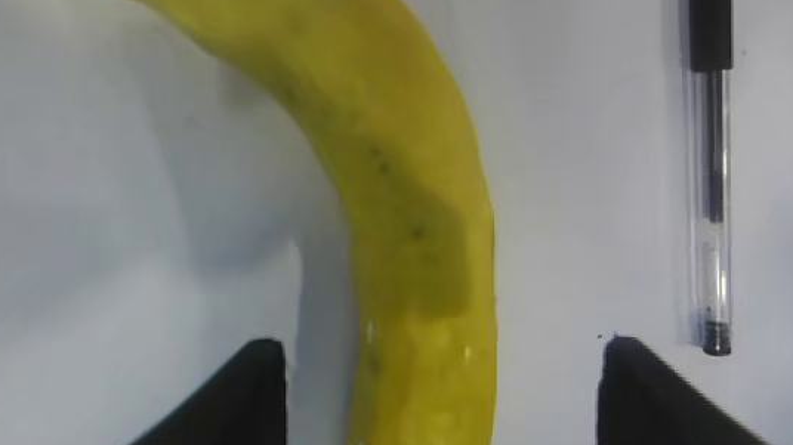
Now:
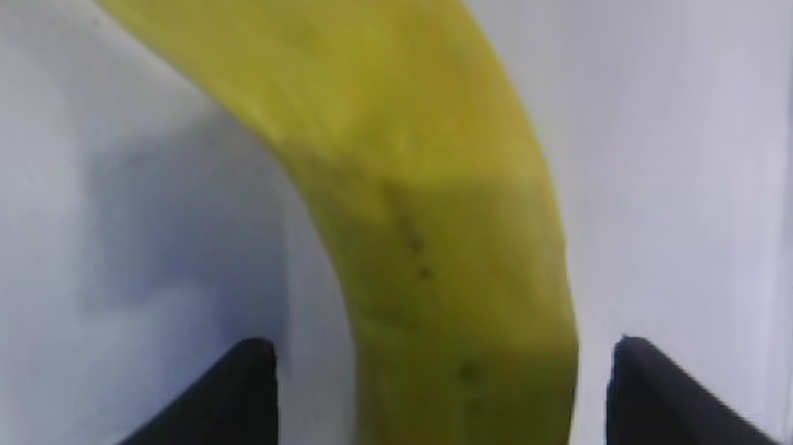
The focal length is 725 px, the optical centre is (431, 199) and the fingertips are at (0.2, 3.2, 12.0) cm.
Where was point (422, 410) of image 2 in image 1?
[387, 263]
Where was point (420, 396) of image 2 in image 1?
[386, 254]
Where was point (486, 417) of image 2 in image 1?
[430, 265]
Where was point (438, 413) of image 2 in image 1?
[398, 264]
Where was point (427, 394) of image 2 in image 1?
[390, 251]
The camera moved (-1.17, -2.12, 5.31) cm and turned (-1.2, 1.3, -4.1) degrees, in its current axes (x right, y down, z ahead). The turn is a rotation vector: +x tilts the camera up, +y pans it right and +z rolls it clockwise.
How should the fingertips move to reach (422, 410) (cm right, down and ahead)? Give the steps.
In image 1: (387, 263)
Lens distortion: small
Without the rotation = (387, 263) rotated by (1.2, -1.3, 4.1) degrees = (367, 244)
Shift in y = 244 − 410 = -166 px
Pixels from centre = 244 − 199 = 45 px
Depth = (focal length × move down − pixels from centre × move ahead) ÷ shift = (725 × (-2.12) − 45 × 5.31) ÷ (-166) = (-1537 − 238.95) ÷ (-166) = -1775.95 ÷ (-166) = 10.7 cm
Right of the camera = (x − centre x) × depth ÷ focal length = (422 − 431) × 10.7 ÷ 725 = -0.1 cm
Down from the camera = (y − centre y) × depth ÷ focal length = (410 − 199) × 10.7 ÷ 725 = 3.1 cm
Offset = (right, down, depth) − fingertips = (-0.1, 3.1, 10.7) − (0.2, 3.2, 12.0) = (-0.3, -0.1, -1.3) cm
Is that point where the fingertips would close? yes
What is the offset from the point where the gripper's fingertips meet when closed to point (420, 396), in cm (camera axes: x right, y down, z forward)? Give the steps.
In image 1: (386, 254)
Lens distortion: small
Without the rotation = (386, 254) rotated by (1.2, -1.3, 4.1) degrees = (366, 235)
Shift in y = 235 − 396 = -161 px
Pixels from centre = 235 − 199 = 36 px
Depth = (focal length × move down − pixels from centre × move ahead) ÷ shift = (725 × (-2.12) − 36 × 5.31) ÷ (-161) = (-1537 − 191.16) ÷ (-161) = -1728.16 ÷ (-161) = 10.7 cm
Right of the camera = (x − centre x) × depth ÷ focal length = (420 − 431) × 10.7 ÷ 725 = -0.2 cm
Down from the camera = (y − centre y) × depth ÷ focal length = (396 − 199) × 10.7 ÷ 725 = 2.9 cm
Offset = (right, down, depth) − fingertips = (-0.2, 2.9, 10.7) − (0.2, 3.2, 12.0) = (-0.4, -0.3, -1.3) cm
Is that point where the fingertips would close? yes
